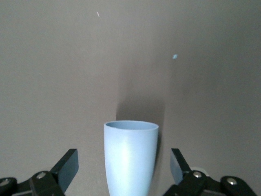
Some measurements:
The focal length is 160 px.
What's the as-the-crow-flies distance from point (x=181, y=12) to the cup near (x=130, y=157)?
0.266 meters.
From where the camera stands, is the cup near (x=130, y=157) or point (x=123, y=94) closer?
The cup near (x=130, y=157).
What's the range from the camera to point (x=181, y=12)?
0.289 meters.
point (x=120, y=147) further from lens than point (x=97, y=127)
No.
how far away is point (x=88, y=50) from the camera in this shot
0.285 meters.
